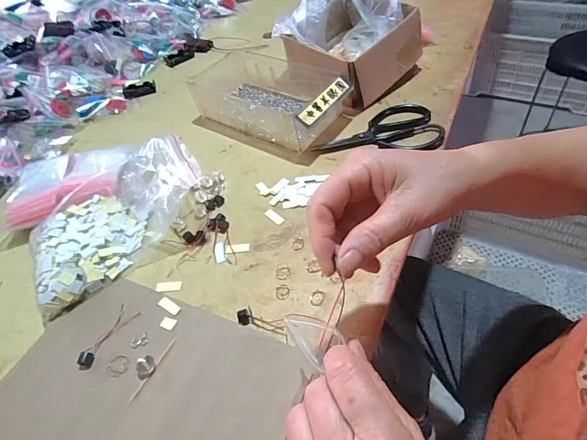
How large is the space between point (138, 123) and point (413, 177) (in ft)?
1.895

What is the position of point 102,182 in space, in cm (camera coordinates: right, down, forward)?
(-24.7, -5.2, 49.6)

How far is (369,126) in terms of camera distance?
533 millimetres

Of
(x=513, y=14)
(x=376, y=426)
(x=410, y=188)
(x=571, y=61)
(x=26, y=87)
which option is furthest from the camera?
(x=513, y=14)

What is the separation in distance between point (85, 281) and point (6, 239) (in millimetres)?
183

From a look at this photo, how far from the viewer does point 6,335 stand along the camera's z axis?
420mm

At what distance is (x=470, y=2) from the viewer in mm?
796

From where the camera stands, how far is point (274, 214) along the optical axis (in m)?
0.462

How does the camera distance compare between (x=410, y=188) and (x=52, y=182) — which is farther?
(x=52, y=182)

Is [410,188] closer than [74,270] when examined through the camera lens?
Yes

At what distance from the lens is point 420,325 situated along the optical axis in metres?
0.615

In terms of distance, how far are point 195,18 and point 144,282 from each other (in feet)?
2.397

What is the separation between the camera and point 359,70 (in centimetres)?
53.9

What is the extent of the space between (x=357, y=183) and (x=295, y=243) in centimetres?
20.9

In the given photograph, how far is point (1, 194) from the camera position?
56.8cm

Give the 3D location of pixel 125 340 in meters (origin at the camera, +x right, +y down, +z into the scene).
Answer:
(-0.165, 0.117, 0.388)

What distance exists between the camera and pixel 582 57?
1036mm

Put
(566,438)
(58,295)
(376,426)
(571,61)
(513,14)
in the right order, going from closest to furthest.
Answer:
1. (376,426)
2. (566,438)
3. (58,295)
4. (571,61)
5. (513,14)

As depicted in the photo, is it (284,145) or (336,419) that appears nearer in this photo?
(336,419)

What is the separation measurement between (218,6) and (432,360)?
3.074 ft

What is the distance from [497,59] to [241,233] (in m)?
1.676

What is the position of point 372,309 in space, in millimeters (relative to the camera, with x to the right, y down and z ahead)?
(77, 85, 354)

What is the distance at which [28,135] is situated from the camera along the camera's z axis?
633 mm
